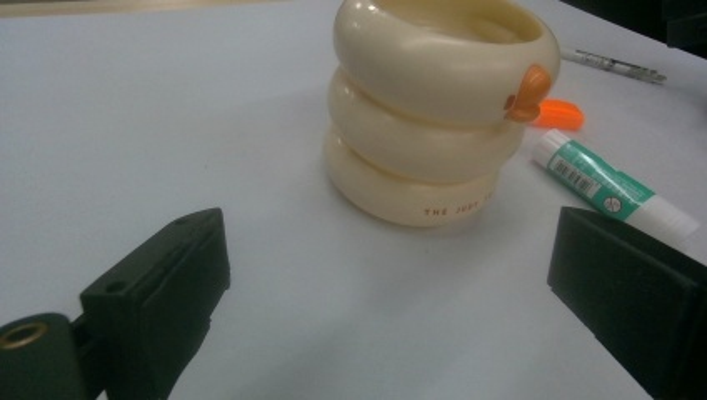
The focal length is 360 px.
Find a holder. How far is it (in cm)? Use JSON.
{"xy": [437, 107], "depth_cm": 13.9}
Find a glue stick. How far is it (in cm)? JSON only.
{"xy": [612, 179], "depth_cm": 21.5}
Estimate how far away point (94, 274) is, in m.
0.156
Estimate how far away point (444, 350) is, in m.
0.154
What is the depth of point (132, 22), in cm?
32.0
